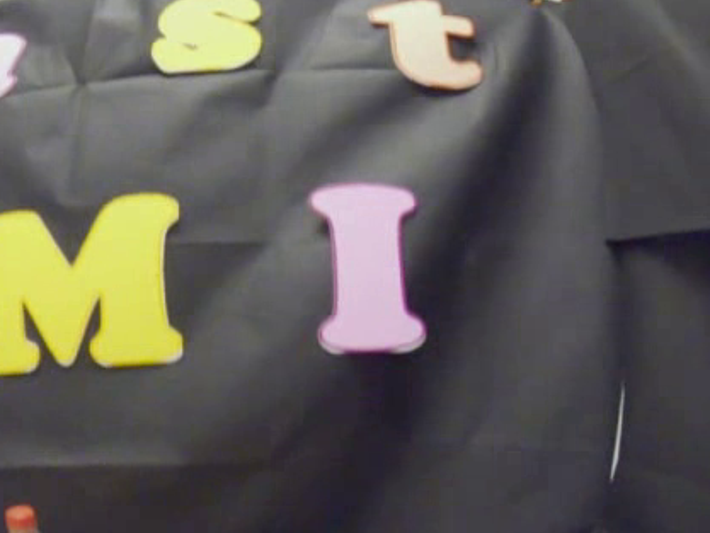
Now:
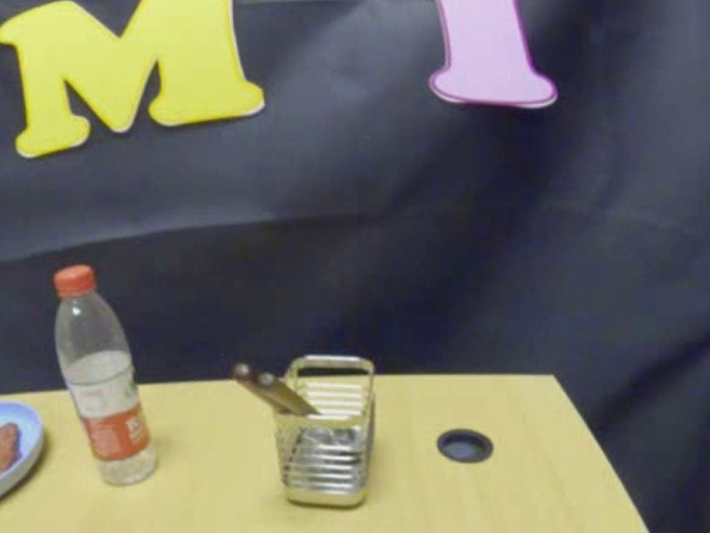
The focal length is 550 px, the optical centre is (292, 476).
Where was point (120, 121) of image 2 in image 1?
[64, 354]
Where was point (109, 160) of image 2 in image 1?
[53, 390]
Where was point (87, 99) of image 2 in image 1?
[39, 326]
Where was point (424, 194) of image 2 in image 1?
[310, 439]
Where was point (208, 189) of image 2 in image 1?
[132, 430]
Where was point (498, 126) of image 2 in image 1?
[374, 370]
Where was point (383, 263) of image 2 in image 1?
[274, 499]
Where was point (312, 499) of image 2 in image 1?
out of view
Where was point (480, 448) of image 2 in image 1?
out of view
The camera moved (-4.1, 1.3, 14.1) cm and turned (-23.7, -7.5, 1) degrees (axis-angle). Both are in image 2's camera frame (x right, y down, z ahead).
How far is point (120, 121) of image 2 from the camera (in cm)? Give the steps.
In image 1: (64, 354)
Lens distortion: too large to triangulate
Depth by eye ≈ 55.5 cm
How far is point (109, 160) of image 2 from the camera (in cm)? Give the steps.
In image 1: (53, 390)
Lens distortion: too large to triangulate
Depth by eye ≈ 59.4 cm
